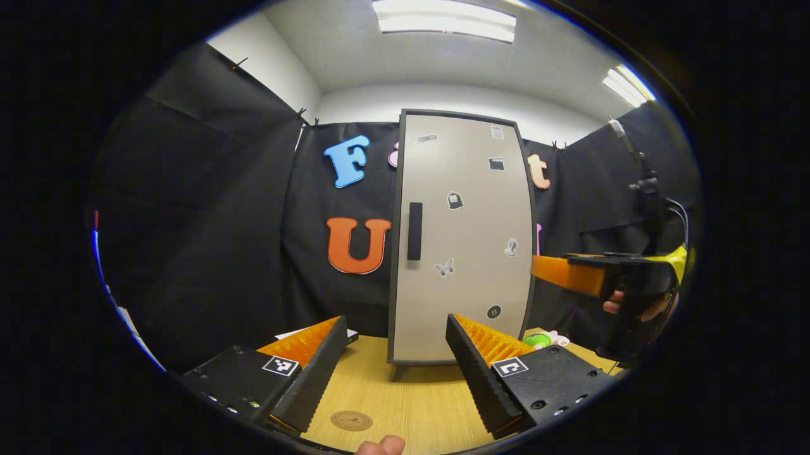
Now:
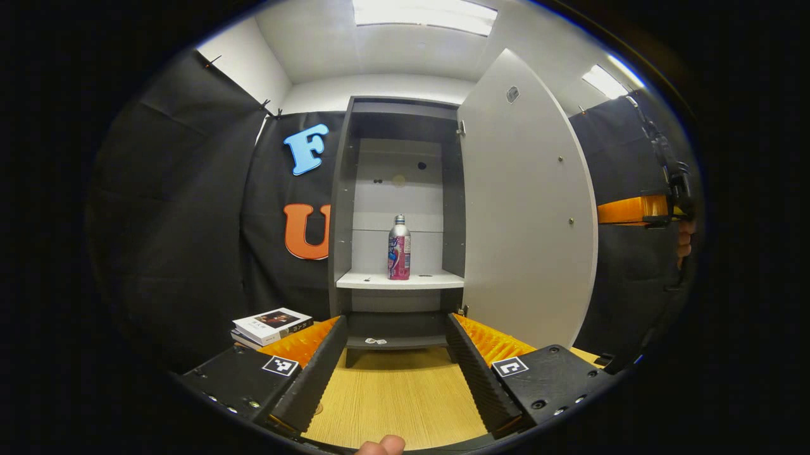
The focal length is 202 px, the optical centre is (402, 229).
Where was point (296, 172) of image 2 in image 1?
[338, 184]
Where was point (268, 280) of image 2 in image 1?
[308, 293]
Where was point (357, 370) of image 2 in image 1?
[404, 384]
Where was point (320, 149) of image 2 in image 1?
[362, 161]
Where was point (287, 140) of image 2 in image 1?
[327, 151]
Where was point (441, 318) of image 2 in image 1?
hidden
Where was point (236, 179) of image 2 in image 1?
[275, 190]
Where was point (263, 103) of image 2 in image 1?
[299, 112]
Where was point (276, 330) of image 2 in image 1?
hidden
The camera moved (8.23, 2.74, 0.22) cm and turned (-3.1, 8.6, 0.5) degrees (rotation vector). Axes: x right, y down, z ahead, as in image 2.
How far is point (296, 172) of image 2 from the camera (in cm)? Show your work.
Same point in image 1: (338, 184)
Lens distortion: too large to triangulate
Depth ~ 95.3 cm
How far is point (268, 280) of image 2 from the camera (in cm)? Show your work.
Same point in image 1: (308, 293)
Lens distortion: too large to triangulate
Depth ~ 85.1 cm
